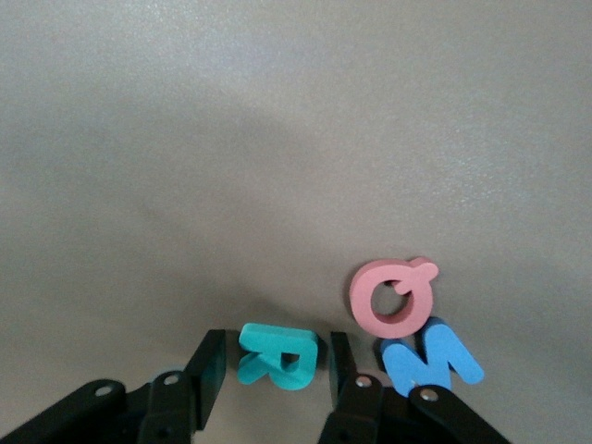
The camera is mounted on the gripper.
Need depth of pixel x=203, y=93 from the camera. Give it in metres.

0.142 m

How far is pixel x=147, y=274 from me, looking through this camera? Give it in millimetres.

157 mm

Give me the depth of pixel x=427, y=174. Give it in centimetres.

14.1 cm

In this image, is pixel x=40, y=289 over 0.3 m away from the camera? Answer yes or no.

no

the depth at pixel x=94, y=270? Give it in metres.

0.158 m

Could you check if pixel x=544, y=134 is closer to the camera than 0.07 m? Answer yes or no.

no

